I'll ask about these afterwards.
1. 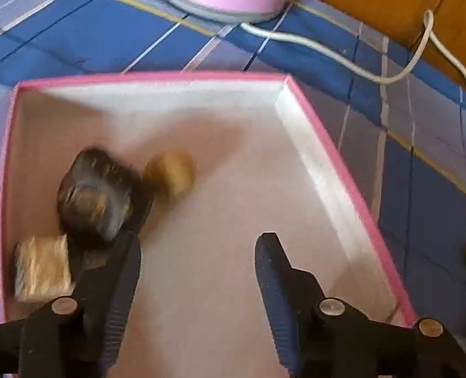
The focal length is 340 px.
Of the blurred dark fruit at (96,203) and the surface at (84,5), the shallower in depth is the blurred dark fruit at (96,203).
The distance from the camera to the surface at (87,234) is 15cm.
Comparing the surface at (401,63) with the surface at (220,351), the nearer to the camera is the surface at (220,351).
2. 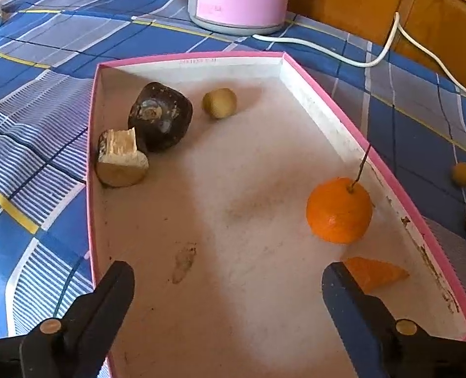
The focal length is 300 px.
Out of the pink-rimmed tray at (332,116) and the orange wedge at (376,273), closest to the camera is the orange wedge.
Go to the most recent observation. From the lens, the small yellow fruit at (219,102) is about 23cm away.
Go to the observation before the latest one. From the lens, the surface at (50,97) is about 18cm away.
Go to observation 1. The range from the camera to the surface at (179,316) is 16cm.
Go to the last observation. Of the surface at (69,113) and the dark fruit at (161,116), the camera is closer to the dark fruit at (161,116).
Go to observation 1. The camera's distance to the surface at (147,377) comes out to 14cm.
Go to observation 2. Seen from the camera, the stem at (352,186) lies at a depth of 16cm.
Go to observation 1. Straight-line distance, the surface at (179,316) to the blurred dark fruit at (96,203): 7cm.
